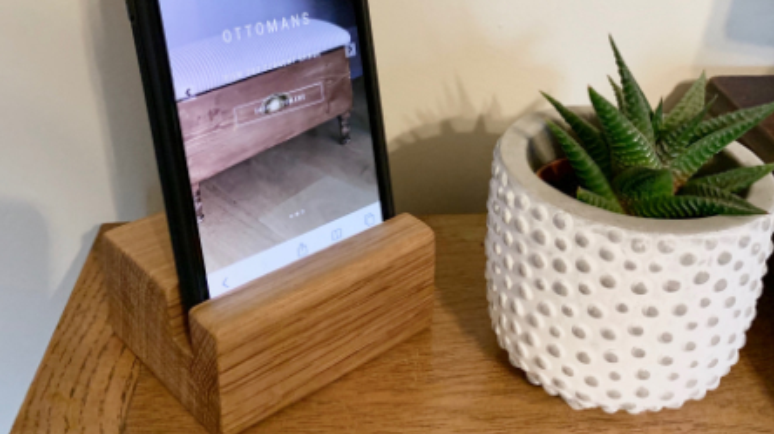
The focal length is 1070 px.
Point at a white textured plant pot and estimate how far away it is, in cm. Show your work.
Pixel: (616, 284)
Endpoints: (487, 236), (745, 337)
Apparent size = sqrt((745 - 487)^2 + (337 - 236)^2) = 277 px
Physical size: about 7.5 cm
Depth = focal length * physical size / apparent size = 1070 * 7.5 / 277 = 29.0 cm
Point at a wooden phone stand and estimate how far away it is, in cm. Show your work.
Pixel: (267, 319)
Endpoints: (117, 333), (431, 298)
Apparent size = sqrt((431 - 117)^2 + (333 - 298)^2) = 316 px
Physical size: about 9.0 cm
Depth = focal length * physical size / apparent size = 1070 * 9.0 / 316 = 30.5 cm
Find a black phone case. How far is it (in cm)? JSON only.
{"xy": [152, 14], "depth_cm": 28.2}
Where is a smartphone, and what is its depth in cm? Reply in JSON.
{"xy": [248, 28], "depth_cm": 30.4}
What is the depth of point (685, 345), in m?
0.29
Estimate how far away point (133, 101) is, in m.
0.38
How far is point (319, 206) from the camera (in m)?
0.33
